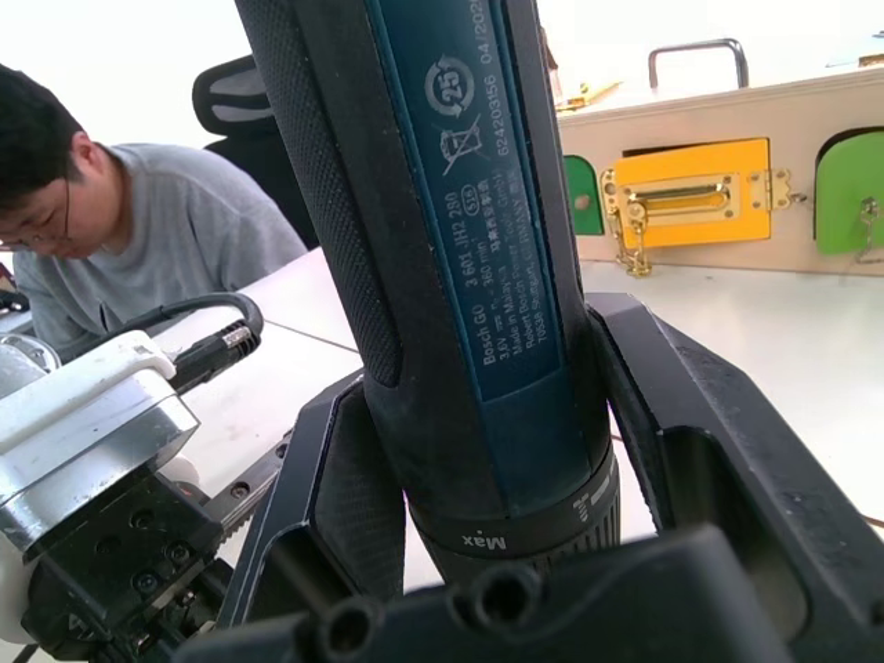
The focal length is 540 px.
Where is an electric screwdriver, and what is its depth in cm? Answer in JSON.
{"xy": [412, 107], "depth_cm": 5.7}
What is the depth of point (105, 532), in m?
0.126
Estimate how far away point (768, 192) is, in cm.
33.9
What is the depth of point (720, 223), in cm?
35.8
